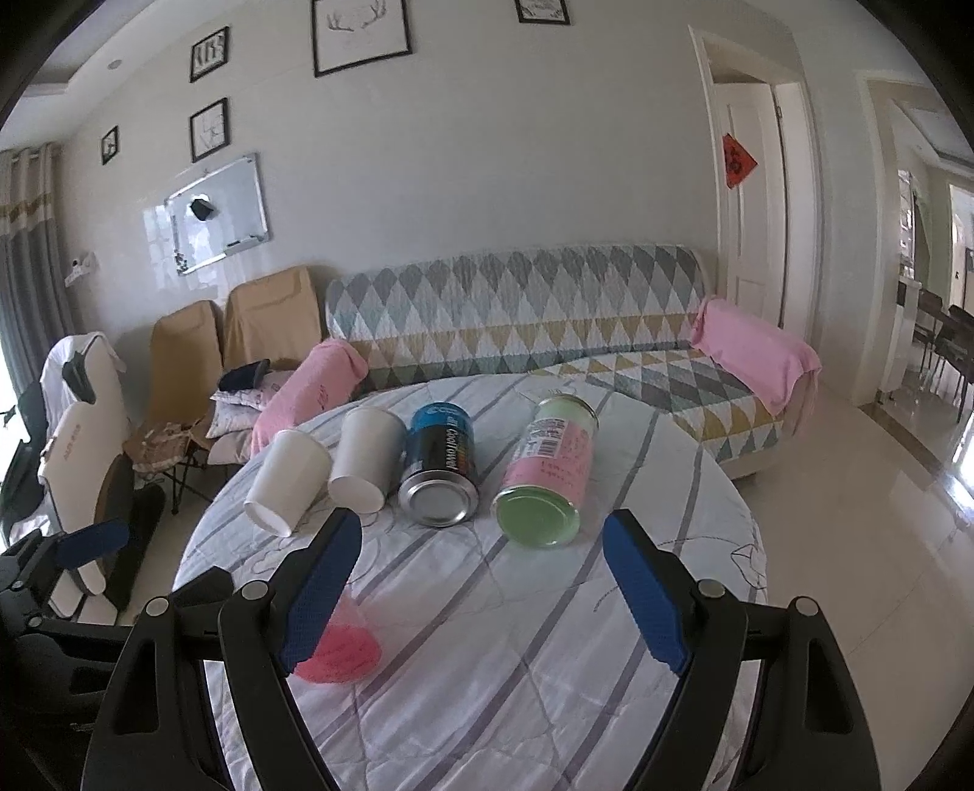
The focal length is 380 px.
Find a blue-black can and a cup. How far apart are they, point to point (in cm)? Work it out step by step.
Blue-black can: pixel (437, 493), depth ≈ 28.0 cm
Cup: pixel (292, 476), depth ≈ 30.3 cm
Gap across the image ≈ 13.5 cm
Depth gap = 30.3 - 28.0 = 2.3 cm
Distance = sqrt(gap across the image^2 + depth gap^2) = sqrt(13.5^2 + 2.3^2) = 13.7 cm
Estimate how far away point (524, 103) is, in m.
1.101
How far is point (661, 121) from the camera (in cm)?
112.5
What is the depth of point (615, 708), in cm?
15.2
